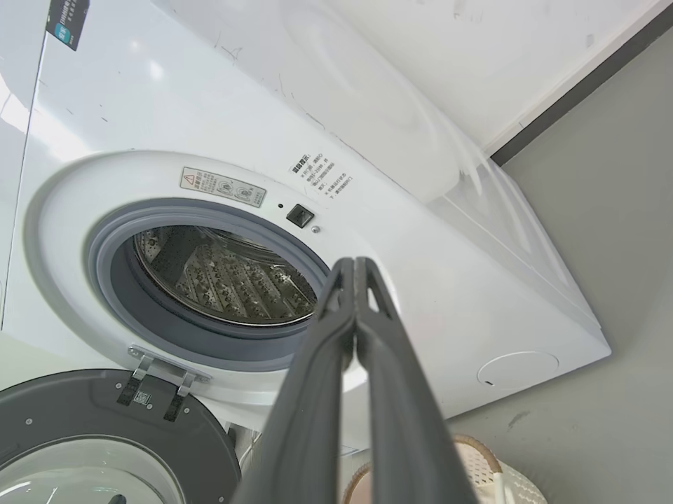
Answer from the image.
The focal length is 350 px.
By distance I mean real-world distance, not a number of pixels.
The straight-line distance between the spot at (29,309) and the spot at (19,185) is 24.7 cm.
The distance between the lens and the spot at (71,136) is 30.6 cm.
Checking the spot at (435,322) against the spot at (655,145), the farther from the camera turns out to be the spot at (655,145).
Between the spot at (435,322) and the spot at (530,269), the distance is 13.8 cm.
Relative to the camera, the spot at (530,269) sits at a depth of 42.6 cm.
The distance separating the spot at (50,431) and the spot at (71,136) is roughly 43.2 cm.
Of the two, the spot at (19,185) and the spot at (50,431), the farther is the spot at (50,431).
